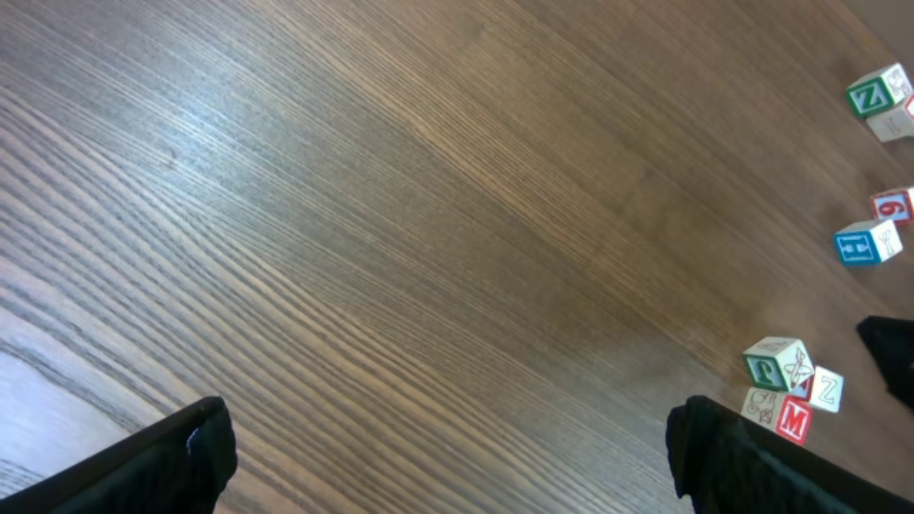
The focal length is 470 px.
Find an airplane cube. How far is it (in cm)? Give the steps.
Position in the image: (880, 90)
Edges: (870, 73), (888, 109)
Apparent size = √((888 − 870)² + (109 − 73)²) = 40 px
Actual size ≈ 3.6 cm
Distance from the camera = focal length × actual size ÷ apparent size = 470 × 3.6 ÷ 40 = 42.3 cm
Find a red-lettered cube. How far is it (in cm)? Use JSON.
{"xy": [890, 202], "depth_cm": 41.7}
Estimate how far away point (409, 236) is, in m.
0.30
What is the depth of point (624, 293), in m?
0.34
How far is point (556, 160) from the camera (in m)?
0.34
